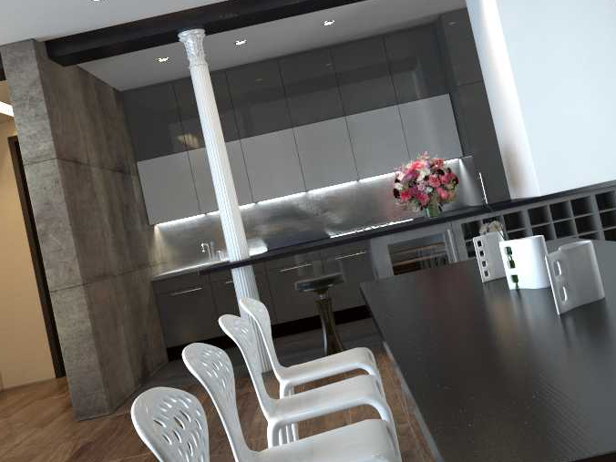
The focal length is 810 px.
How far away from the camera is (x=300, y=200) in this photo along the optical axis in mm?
9313

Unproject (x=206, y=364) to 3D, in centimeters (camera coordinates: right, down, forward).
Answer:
(-30, 39, 238)

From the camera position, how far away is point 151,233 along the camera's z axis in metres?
9.07

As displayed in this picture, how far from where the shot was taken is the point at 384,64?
29.2 ft

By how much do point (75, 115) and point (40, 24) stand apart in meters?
1.17

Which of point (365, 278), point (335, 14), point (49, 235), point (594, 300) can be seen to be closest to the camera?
point (594, 300)

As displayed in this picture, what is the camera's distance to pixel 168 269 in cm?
937

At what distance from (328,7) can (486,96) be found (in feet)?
7.81

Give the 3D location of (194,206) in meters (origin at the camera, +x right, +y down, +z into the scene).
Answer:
(-1.26, -0.28, 8.98)

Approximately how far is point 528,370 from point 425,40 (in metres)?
7.65

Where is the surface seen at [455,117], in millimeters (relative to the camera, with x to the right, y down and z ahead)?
(1635, -1265, 8911)

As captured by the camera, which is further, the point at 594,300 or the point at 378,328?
the point at 378,328

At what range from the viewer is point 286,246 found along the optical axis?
9183mm

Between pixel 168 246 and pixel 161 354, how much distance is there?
1.47 m

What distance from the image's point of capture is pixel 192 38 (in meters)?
6.68

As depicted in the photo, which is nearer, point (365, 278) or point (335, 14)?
point (335, 14)

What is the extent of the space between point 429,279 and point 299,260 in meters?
4.69

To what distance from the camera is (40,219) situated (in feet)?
20.7

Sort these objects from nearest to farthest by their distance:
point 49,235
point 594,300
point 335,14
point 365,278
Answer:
point 594,300 → point 49,235 → point 335,14 → point 365,278

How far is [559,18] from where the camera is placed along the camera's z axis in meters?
6.20

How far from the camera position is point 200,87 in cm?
669

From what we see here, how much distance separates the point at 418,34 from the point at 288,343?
3683 millimetres

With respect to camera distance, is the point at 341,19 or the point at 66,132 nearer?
the point at 66,132
